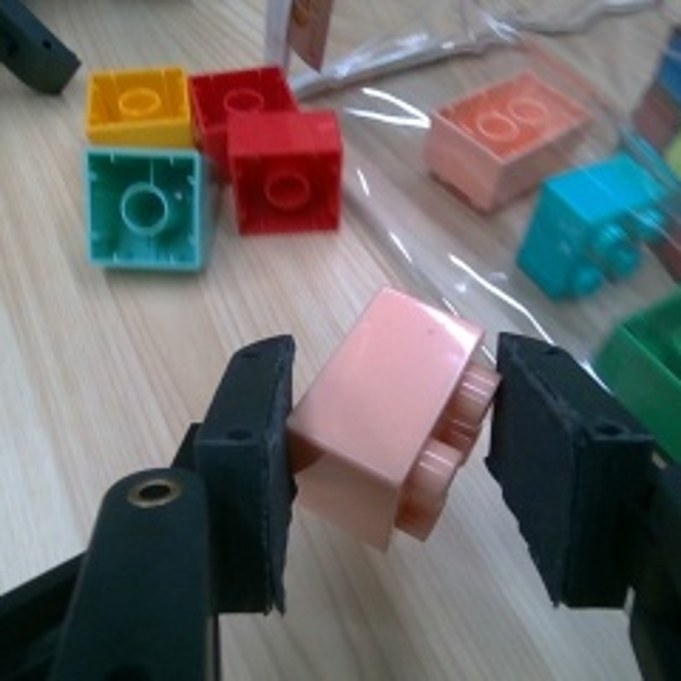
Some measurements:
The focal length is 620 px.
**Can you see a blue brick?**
Yep.

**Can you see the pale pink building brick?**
Yep.

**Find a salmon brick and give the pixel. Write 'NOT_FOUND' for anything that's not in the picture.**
(509,134)

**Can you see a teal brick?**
Yep.

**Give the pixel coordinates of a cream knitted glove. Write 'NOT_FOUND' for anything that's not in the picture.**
NOT_FOUND

